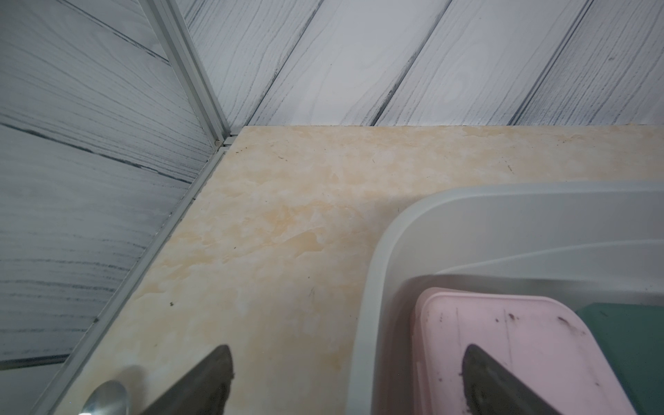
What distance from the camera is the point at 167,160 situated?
1.103ft

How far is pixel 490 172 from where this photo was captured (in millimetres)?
289

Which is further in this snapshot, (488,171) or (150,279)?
(488,171)

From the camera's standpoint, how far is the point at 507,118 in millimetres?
350

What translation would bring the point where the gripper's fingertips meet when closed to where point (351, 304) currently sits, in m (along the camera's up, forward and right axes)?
(-0.018, 0.097, 0.011)

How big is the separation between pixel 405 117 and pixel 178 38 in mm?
326

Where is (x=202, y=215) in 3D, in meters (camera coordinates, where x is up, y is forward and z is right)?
(0.001, 0.265, -0.155)

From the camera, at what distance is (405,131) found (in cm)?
35.3

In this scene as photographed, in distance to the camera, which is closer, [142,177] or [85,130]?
[85,130]

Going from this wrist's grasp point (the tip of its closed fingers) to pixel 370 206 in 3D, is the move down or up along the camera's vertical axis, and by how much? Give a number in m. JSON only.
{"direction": "up", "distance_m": 0.061}

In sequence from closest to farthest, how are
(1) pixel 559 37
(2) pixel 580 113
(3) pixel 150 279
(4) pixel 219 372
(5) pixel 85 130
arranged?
(4) pixel 219 372 < (3) pixel 150 279 < (5) pixel 85 130 < (1) pixel 559 37 < (2) pixel 580 113

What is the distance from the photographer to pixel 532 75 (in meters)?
0.310

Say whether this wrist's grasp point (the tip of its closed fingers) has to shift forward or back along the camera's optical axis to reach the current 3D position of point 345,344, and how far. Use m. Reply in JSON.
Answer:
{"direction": "forward", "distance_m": 0.079}

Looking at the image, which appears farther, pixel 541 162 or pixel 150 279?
pixel 541 162

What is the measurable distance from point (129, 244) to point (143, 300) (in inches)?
4.83

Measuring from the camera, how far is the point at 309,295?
7.83 inches

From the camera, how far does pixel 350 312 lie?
0.616 feet

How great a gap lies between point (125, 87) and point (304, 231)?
278 mm

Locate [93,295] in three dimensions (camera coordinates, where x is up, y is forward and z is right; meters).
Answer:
(-0.078, 0.246, -0.261)

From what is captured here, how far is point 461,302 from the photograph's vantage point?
0.429 feet

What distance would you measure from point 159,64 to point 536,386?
0.468 m

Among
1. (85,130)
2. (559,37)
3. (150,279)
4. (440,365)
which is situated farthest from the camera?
(559,37)

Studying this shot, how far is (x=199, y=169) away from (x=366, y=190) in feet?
0.948

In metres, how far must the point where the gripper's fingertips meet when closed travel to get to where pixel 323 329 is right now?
0.092

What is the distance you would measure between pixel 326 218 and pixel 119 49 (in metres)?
0.305

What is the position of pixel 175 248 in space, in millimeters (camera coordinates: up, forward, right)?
(-31, 238, -166)

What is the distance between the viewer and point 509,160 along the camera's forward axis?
0.988 feet
